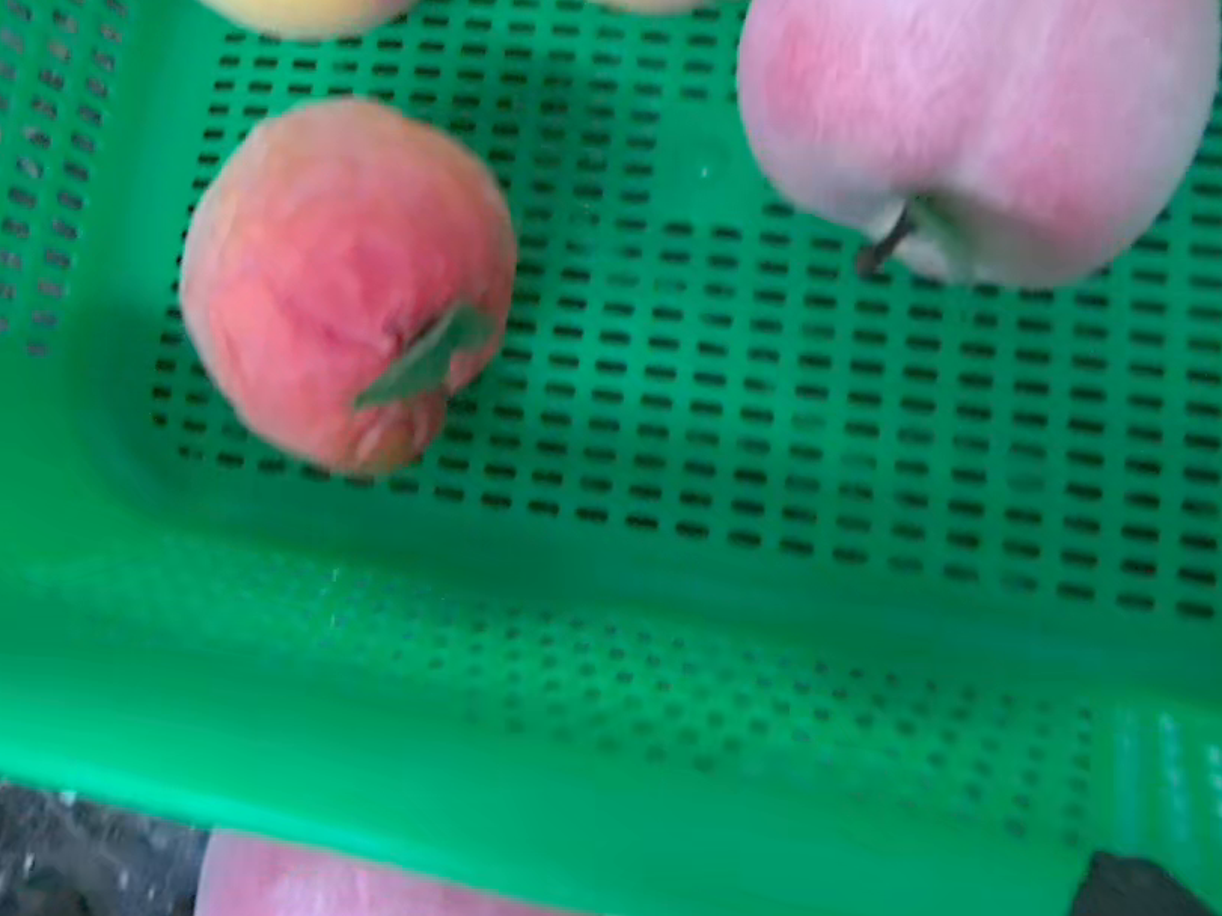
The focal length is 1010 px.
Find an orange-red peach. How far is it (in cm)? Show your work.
Location: (348, 249)
Edge pixels: (243, 419), (448, 136)
Size in the image = √((448 − 243)² + (419 − 136)²) = 349 px
True size ≈ 6.5 cm
Distance = focal length × true size ÷ size in the image = 1010 × 6.5 ÷ 349 = 18.8 cm
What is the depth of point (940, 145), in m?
0.166
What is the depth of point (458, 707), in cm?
15.6
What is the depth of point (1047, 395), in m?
0.223
